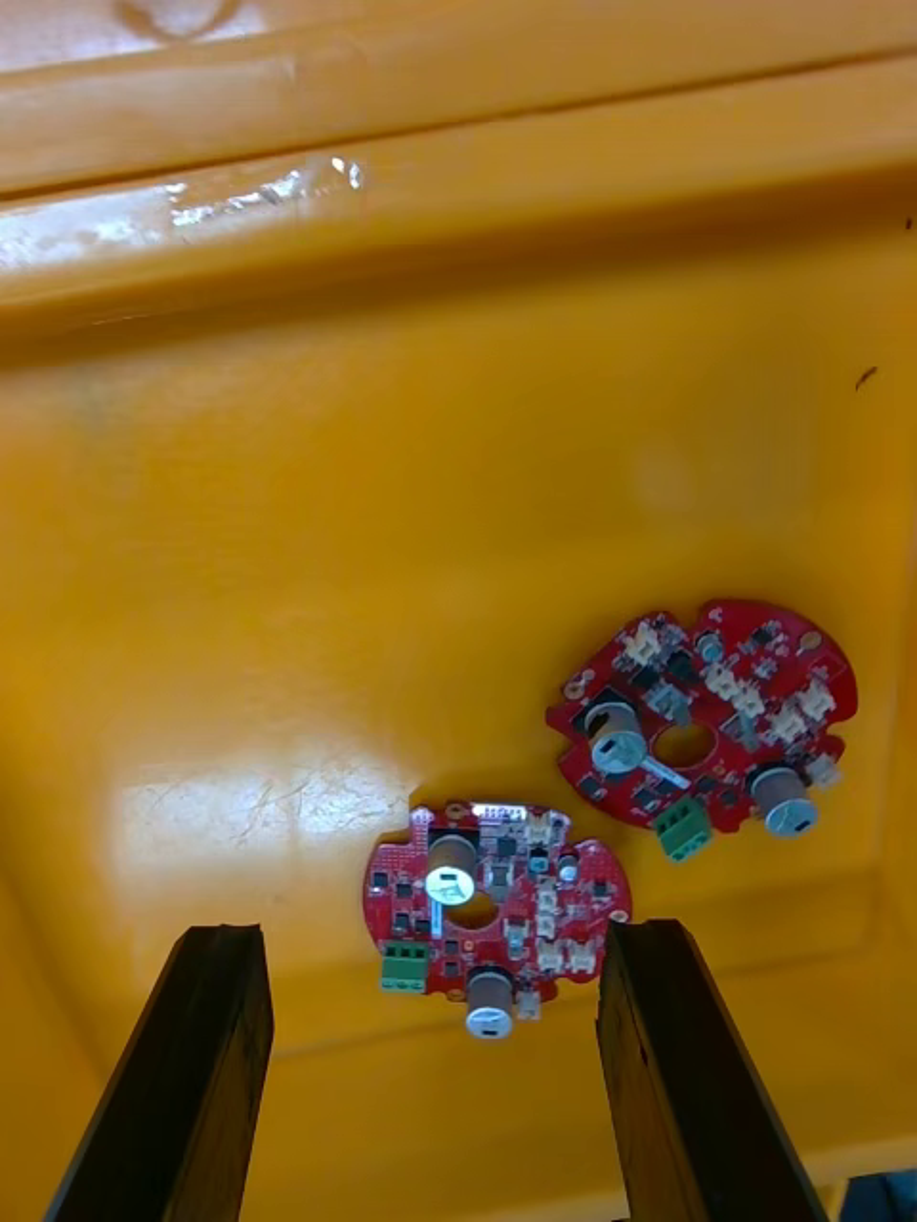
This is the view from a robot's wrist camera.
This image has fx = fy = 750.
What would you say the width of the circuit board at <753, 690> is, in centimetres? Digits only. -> 9.1
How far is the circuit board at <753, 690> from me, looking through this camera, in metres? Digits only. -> 0.222
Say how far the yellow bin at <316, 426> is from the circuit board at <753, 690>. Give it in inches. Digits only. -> 5.8
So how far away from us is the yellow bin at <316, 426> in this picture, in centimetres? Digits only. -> 19.6
